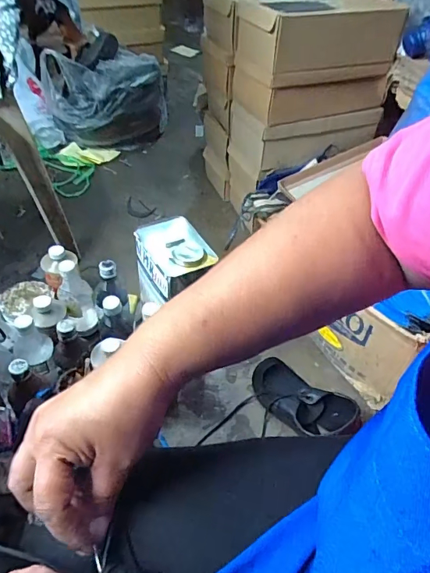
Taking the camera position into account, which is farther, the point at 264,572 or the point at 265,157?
the point at 265,157

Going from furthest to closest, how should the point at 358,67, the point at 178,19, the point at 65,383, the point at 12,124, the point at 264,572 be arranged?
the point at 178,19 > the point at 358,67 > the point at 12,124 > the point at 65,383 > the point at 264,572

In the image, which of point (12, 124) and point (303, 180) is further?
point (303, 180)

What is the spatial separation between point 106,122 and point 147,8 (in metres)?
0.504

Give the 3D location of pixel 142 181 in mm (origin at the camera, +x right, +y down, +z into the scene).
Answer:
(-225, -322, 1378)

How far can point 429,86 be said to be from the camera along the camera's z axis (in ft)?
2.402

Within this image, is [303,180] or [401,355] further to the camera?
[303,180]

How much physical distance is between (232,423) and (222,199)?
69.7cm

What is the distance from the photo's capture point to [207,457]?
329 millimetres

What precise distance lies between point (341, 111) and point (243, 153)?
240 mm

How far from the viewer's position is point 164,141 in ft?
4.972

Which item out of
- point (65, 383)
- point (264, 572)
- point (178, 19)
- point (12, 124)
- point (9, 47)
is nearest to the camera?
point (264, 572)

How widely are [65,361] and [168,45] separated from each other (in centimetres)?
187.4

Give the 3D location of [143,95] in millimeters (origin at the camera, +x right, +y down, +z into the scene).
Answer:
(-231, -615, 1466)

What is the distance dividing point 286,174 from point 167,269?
468 millimetres

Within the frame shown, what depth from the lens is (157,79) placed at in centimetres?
150.7

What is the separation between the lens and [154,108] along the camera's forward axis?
1505 millimetres

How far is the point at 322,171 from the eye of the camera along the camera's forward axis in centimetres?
109.5

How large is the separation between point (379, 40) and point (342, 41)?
10.5 centimetres

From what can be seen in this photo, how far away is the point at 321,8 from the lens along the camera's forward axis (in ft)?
3.082

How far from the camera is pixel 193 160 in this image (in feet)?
4.618

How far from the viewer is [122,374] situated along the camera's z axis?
27.1cm

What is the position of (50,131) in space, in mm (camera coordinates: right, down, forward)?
(-538, -503, 1461)
